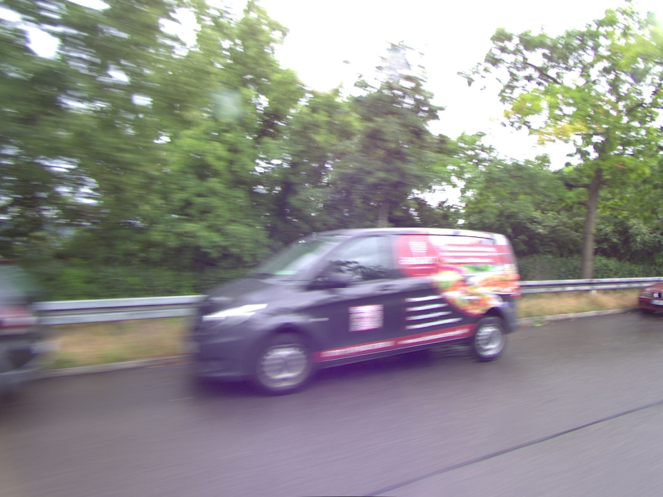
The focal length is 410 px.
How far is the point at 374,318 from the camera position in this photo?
16.4 ft

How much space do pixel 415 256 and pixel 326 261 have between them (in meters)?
1.28

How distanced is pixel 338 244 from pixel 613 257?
19.5 metres

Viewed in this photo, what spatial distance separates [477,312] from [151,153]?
516 centimetres

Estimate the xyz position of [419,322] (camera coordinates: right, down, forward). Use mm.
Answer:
(1166, 936, 5326)

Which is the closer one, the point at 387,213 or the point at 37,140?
the point at 37,140

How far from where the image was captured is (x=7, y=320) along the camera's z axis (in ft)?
12.5

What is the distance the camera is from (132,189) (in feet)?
31.6

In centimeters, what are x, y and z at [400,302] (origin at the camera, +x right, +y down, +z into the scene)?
(87, 66, 514)

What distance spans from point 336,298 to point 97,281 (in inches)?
270

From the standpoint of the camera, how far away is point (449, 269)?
18.5 feet

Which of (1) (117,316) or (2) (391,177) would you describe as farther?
(2) (391,177)

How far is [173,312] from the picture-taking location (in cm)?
635

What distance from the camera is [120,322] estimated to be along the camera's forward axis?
19.9ft

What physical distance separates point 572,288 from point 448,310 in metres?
8.24

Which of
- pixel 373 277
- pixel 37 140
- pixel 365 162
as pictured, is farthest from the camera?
pixel 365 162

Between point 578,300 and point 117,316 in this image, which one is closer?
point 117,316

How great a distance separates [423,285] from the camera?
5406mm

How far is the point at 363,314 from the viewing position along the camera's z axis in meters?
4.94

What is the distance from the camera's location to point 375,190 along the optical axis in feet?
26.8

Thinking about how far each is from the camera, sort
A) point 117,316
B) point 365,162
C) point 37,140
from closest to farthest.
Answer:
point 117,316
point 37,140
point 365,162

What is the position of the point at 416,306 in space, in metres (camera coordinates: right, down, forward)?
(1.11, 0.73, 5.25)

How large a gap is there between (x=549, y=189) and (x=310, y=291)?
29.1ft
